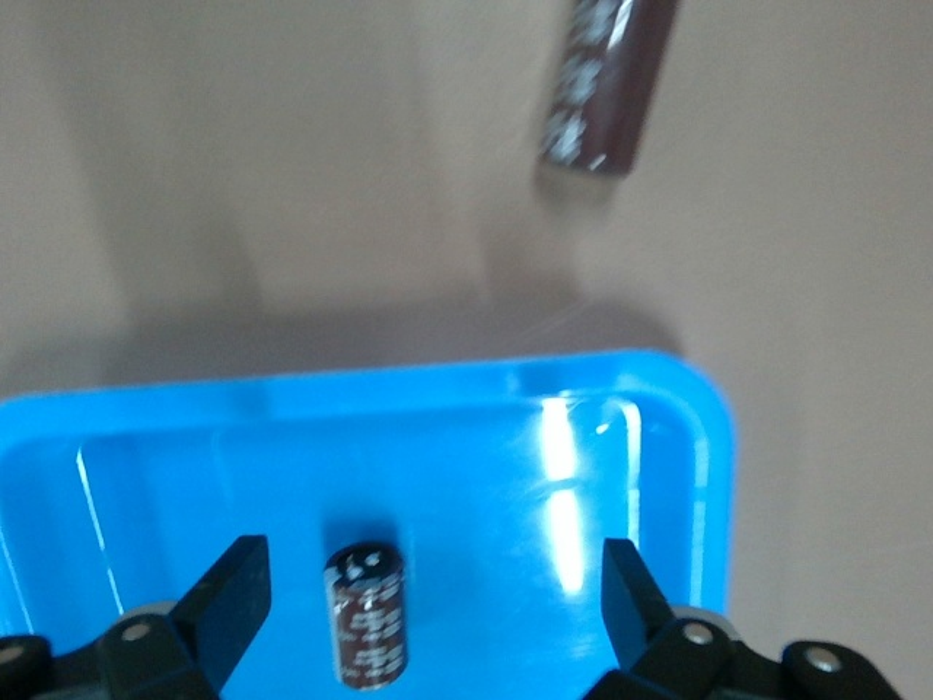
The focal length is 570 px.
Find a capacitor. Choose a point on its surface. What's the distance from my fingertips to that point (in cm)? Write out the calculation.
Where the fingertips would meet: pixel (435, 569), depth ~ 16.4 cm
Capacitor: pixel (366, 614), depth ~ 20.3 cm
Forward = object depth - fingertip depth = 20.3 - 16.4 = 3.9 cm
Right of the fingertips ~ -2.7 cm
Down from the fingertips ~ 3.1 cm
Distance = sqrt(forward**2 + right**2 + down**2) = sqrt(3.9**2 + (-2.7)**2 + 3.1**2) = 5.7 cm
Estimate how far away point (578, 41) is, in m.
0.17
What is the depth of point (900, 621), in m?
0.24
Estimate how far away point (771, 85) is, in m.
0.19
